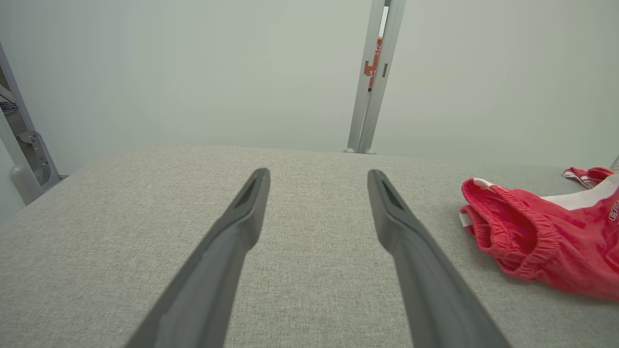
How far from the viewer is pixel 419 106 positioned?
70.4 cm

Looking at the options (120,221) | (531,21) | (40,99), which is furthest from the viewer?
(40,99)

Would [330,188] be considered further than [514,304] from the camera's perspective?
Yes

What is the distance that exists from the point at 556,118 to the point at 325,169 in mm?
847

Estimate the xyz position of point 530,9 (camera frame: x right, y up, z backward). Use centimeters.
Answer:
(56.5, 41.9, -57.2)

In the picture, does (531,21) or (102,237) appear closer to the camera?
(102,237)

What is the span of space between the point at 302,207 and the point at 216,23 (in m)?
0.548

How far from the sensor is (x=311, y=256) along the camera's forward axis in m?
0.241

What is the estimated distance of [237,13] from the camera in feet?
1.870

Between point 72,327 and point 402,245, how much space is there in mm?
247

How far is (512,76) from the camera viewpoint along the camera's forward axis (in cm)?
66.2

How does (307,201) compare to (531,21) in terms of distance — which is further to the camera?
(531,21)

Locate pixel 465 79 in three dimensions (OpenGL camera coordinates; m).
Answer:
(0.441, 0.266, -0.665)

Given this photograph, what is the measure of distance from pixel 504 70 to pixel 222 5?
30.44 inches

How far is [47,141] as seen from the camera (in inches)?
28.86

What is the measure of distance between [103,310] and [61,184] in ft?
0.866

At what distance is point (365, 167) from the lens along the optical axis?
0.411 m

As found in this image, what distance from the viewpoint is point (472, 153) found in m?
0.792

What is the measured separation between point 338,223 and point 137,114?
721 mm

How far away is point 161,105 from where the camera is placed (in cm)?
68.6

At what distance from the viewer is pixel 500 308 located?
0.695ft

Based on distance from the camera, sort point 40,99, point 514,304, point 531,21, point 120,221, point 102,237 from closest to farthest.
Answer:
point 514,304 → point 102,237 → point 120,221 → point 531,21 → point 40,99

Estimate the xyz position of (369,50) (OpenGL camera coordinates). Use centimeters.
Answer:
(15.7, 32.5, -62.4)
